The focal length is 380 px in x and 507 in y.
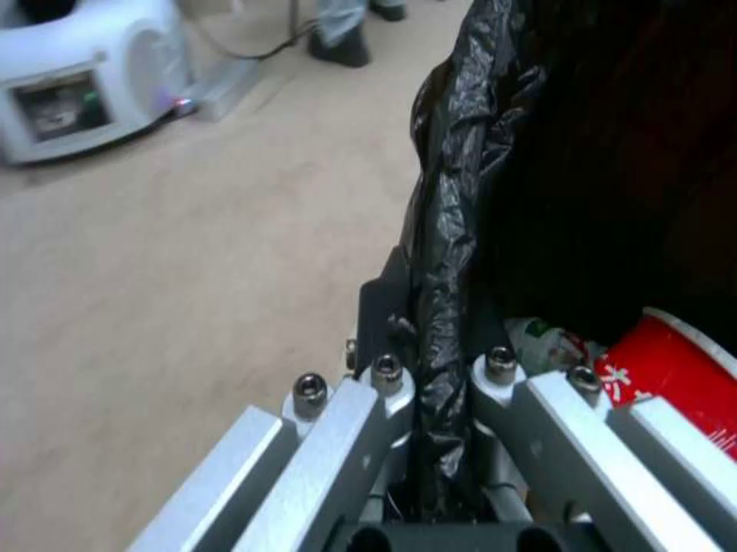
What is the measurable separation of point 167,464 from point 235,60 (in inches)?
36.77

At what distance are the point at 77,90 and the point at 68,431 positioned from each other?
24.25 inches

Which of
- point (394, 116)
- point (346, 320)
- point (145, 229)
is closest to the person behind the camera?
point (346, 320)

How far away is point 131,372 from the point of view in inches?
20.67

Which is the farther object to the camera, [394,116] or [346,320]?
[394,116]

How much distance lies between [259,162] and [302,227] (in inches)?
8.95

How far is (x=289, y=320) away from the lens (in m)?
0.56

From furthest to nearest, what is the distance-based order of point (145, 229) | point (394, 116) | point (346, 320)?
point (394, 116), point (145, 229), point (346, 320)

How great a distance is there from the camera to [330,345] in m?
0.53

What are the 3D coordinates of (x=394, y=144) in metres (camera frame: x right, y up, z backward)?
(0.064, 0.226, -0.838)

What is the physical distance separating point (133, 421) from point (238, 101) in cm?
73.8

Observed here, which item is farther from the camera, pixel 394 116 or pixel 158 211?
pixel 394 116

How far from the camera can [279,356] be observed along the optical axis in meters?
0.52

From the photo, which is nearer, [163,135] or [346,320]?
[346,320]

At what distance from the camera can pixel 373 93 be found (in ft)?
3.29

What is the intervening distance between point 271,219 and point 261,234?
0.122ft

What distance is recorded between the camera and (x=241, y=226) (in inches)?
27.65

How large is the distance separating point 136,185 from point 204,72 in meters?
0.44

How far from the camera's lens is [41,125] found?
0.82 metres

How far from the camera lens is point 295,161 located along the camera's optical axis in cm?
82.7

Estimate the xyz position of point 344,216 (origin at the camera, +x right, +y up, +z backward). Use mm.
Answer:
(-41, 87, -696)

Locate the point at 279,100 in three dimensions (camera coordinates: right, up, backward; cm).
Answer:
(-23.6, 36.4, -101.3)

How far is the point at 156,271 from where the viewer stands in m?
0.65
